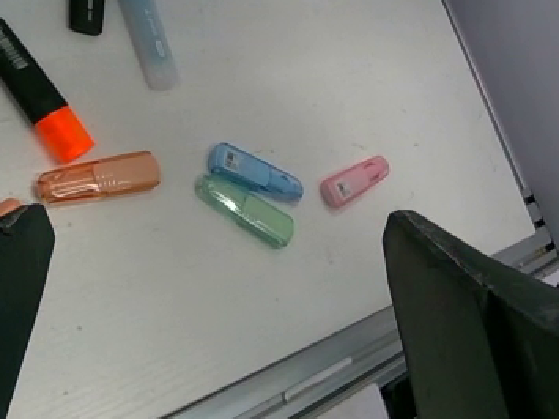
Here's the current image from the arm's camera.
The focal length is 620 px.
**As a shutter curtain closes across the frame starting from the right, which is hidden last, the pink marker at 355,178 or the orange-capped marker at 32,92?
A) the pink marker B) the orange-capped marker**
B) the orange-capped marker

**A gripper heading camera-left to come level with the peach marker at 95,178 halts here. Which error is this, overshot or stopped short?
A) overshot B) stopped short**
B) stopped short

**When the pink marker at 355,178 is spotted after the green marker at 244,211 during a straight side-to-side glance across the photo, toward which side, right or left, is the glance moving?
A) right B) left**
A) right

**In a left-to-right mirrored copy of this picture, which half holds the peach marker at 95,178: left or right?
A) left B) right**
B) right

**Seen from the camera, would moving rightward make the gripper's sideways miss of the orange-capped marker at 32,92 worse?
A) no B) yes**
B) yes

